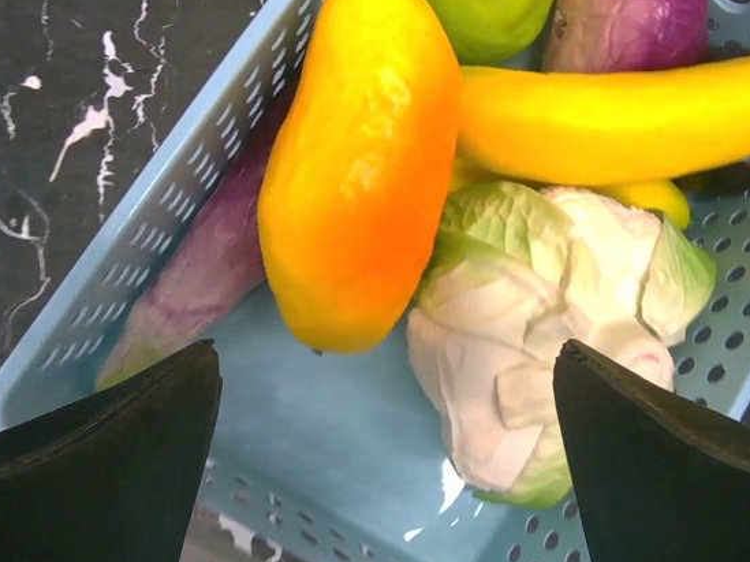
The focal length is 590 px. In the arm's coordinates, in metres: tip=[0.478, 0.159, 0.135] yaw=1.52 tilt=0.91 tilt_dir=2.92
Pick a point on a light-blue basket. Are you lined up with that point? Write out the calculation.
Light-blue basket: pixel (359, 449)
Spot straight below the gripper: (359, 338)
Error right in the picture ≈ 0.013 m
Error up in the picture ≈ -0.056 m
Picture right, in the arm's axes = (cos(yaw), sin(yaw)) = (cos(1.52), sin(1.52)) = (0.051, 0.999)
Picture up, in the arm's axes = (-sin(yaw), cos(yaw)) = (-0.999, 0.051)
Move = error right × picture right + error up × picture up = 0.013 × (0.051, 0.999) + (-0.056) × (-0.999, 0.051) = (0.057, 0.010) m
Target = tip + move = (0.478, 0.159) + (0.057, 0.010) = (0.535, 0.169) m
Length of the move = √(0.057² + 0.010²) = 0.058 m
Lined up (within 0.02 m)? 0.058 ≥ 0.02, so no
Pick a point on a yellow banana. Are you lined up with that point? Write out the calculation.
Yellow banana: pixel (633, 111)
Spot straight below the gripper: (359, 338)
Error right in the picture ≈ 0.089 m
Error up in the picture ≈ 0.073 m
Picture right, in the arm's axes = (cos(yaw), sin(yaw)) = (cos(1.52), sin(1.52)) = (0.051, 0.999)
Picture up, in the arm's axes = (-sin(yaw), cos(yaw)) = (-0.999, 0.051)
Move = error right × picture right + error up × picture up = 0.089 × (0.051, 0.999) + 0.073 × (-0.999, 0.051) = (-0.068, 0.093) m
Target = tip + move = (0.478, 0.159) + (-0.068, 0.093) = (0.410, 0.252) m
Length of the move = √((-0.068)² + 0.093²) = 0.115 m
Lined up (within 0.02 m)? 0.115 ≥ 0.02, so no
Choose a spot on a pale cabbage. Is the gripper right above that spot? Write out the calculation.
Pale cabbage: pixel (537, 312)
Spot straight below the gripper: (359, 338)
Error right in the picture ≈ 0.058 m
Error up in the picture ≈ 0.007 m
Picture right, in the arm's axes = (cos(yaw), sin(yaw)) = (cos(1.52), sin(1.52)) = (0.051, 0.999)
Picture up, in the arm's axes = (-sin(yaw), cos(yaw)) = (-0.999, 0.051)
Move = error right × picture right + error up × picture up = 0.058 × (0.051, 0.999) + 0.007 × (-0.999, 0.051) = (-0.004, 0.058) m
Target = tip + move = (0.478, 0.159) + (-0.004, 0.058) = (0.474, 0.217) m
Length of the move = √((-0.004)² + 0.058²) = 0.058 m
Lined up (within 0.02 m)? 0.058 ≥ 0.02, so no
